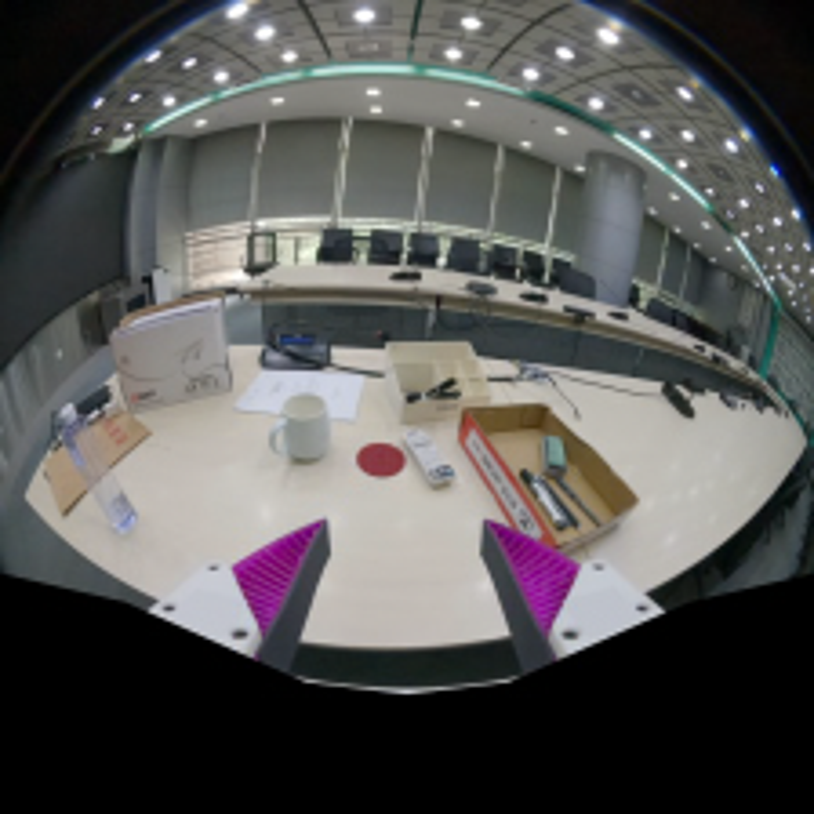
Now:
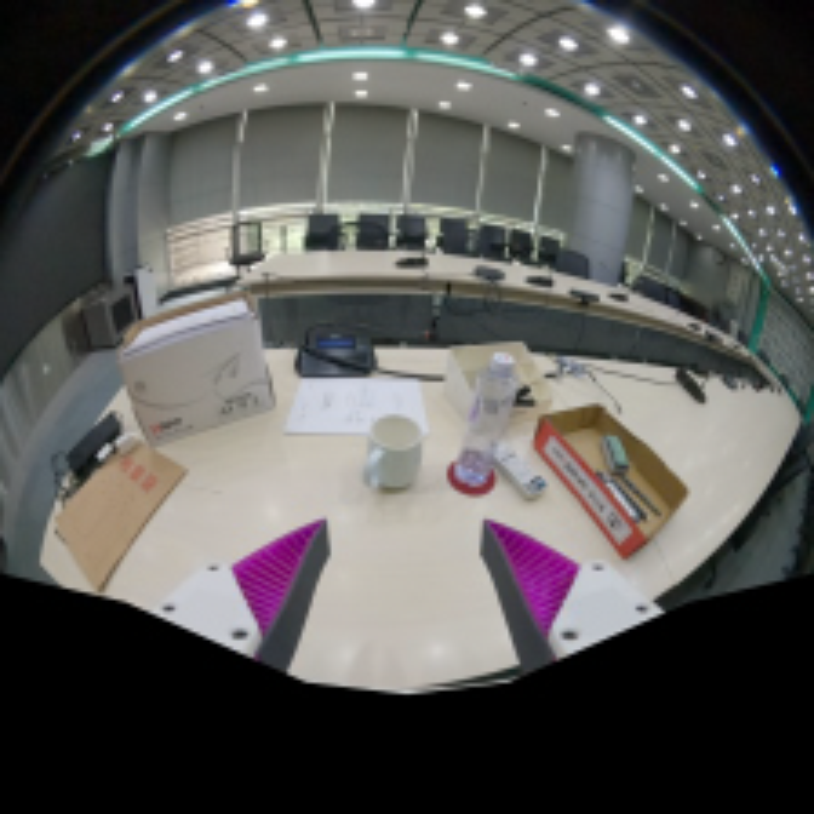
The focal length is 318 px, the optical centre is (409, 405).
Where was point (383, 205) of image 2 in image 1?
[397, 222]
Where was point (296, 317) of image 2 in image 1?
[294, 325]
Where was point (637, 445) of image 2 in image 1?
[582, 447]
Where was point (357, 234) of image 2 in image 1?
[369, 249]
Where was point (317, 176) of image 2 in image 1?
[333, 190]
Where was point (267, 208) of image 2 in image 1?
[283, 220]
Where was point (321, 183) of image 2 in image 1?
[336, 198]
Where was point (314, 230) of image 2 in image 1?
[327, 244]
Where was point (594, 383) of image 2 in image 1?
[554, 388]
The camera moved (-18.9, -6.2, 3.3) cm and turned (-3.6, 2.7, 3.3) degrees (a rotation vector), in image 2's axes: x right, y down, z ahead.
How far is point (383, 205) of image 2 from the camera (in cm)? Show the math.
In image 1: (397, 222)
Lens distortion: too large to triangulate
Estimated depth ≈ 445.4 cm
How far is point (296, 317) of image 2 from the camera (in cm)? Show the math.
In image 1: (294, 325)
Lens distortion: too large to triangulate
Estimated depth ≈ 200.8 cm
